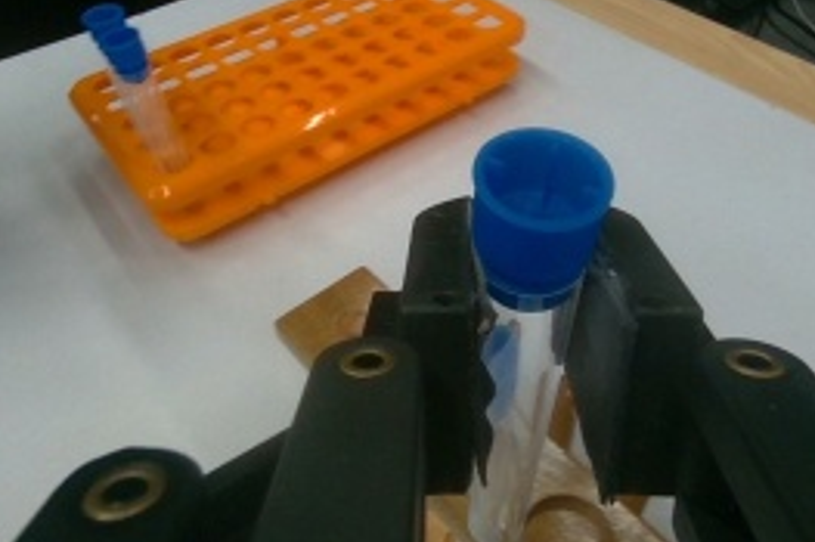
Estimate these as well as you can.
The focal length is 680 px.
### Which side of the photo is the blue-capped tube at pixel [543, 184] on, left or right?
Right.

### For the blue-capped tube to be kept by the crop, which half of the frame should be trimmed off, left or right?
Left.

